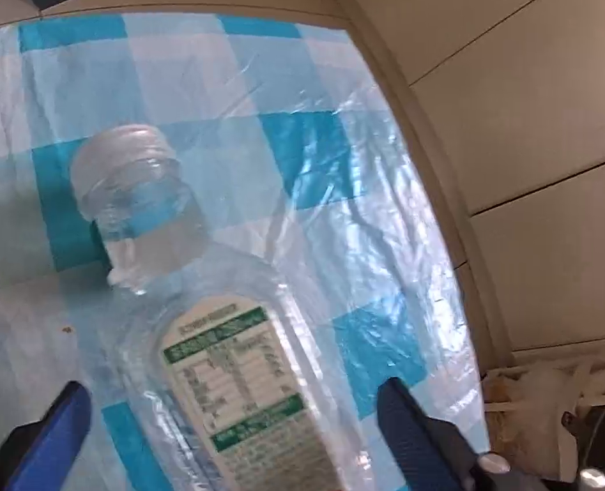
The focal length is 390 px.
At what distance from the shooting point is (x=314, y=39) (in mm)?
243

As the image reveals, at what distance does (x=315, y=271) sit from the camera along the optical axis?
0.621 feet

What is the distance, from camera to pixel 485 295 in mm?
952

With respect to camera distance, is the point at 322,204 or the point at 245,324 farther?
the point at 322,204

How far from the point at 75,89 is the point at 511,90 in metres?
0.90

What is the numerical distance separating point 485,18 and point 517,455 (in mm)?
999

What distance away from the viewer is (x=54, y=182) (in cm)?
13.2

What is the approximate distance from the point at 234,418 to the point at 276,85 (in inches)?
7.01

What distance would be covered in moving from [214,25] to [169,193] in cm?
13.7

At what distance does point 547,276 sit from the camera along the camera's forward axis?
80.1 centimetres

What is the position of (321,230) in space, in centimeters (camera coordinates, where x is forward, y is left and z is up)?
(19.8, -1.0, 0.7)

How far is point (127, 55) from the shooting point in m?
0.16

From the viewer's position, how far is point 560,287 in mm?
778

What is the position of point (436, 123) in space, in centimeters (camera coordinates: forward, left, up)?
(95.1, -35.6, 31.7)

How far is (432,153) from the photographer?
986mm

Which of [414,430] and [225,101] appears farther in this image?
[225,101]

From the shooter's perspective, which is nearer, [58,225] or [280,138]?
[58,225]

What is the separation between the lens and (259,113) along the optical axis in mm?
197

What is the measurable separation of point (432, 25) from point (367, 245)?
3.009 ft

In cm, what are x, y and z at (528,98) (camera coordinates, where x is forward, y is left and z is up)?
(74.2, -52.2, 33.6)

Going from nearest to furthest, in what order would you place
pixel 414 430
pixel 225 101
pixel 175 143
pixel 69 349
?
pixel 414 430 → pixel 69 349 → pixel 175 143 → pixel 225 101

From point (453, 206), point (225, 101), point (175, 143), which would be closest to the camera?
point (175, 143)

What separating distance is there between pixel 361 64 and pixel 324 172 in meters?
0.11
